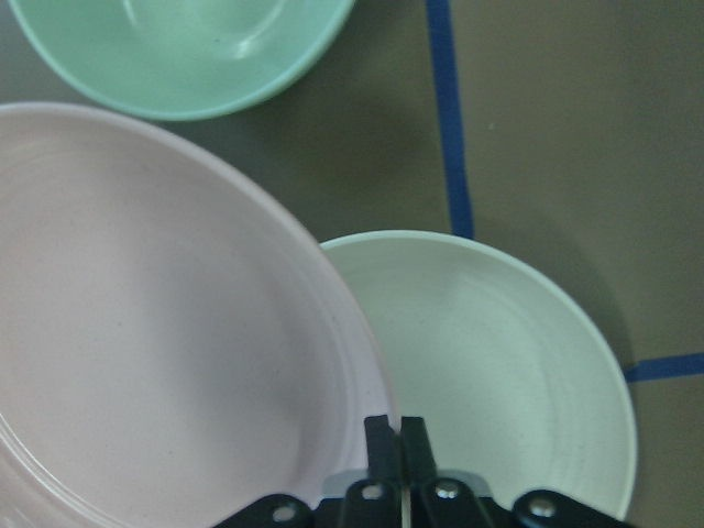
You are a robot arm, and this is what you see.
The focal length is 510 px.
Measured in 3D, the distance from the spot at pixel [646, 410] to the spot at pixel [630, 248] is eight centimetres.
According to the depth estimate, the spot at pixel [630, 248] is twenty-three centimetres from the camera.
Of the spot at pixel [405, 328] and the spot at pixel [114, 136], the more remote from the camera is the spot at pixel [405, 328].
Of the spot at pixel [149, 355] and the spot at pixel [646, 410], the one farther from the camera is the spot at pixel [646, 410].
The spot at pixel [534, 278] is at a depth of twenty centimetres.
